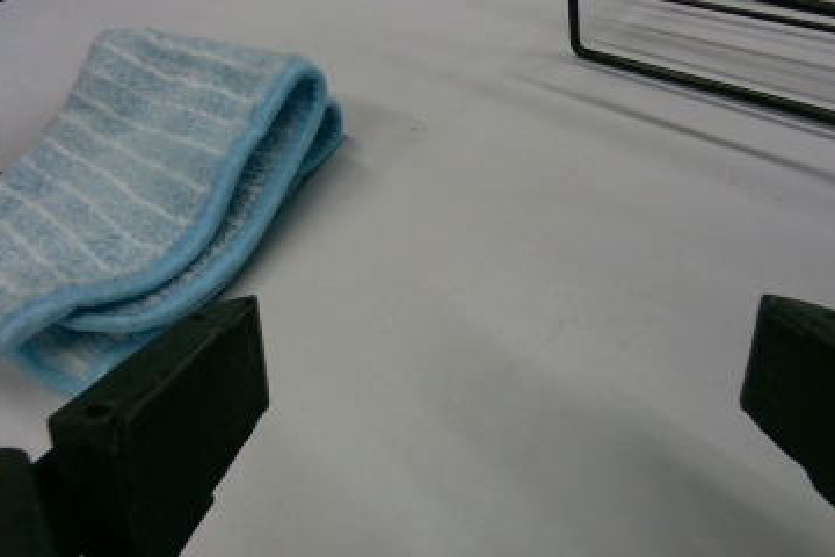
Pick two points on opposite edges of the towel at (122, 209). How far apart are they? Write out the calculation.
True span ~ 13.6 cm
Edges: (10, 350), (251, 50)
Span in pixels = sqrt((251 - 10)**2 + (350 - 50)**2) = 385 px
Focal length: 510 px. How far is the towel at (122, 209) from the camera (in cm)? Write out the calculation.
Depth = focal length * true span / span in pixels = 510 * 13.6 / 385 = 18.0 cm
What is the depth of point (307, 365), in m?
0.162
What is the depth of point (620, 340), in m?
0.145
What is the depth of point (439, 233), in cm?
18.5
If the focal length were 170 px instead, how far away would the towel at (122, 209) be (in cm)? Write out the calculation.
Depth = focal length * true span / span in pixels = 170 * 13.6 / 385 = 6.0 cm
